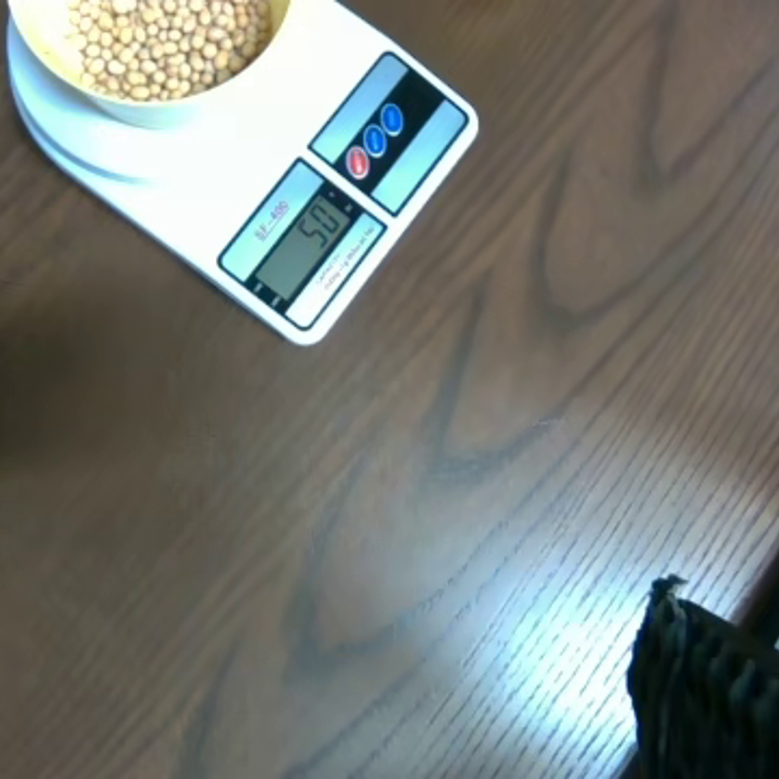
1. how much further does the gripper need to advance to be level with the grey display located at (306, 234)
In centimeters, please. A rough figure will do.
27 cm
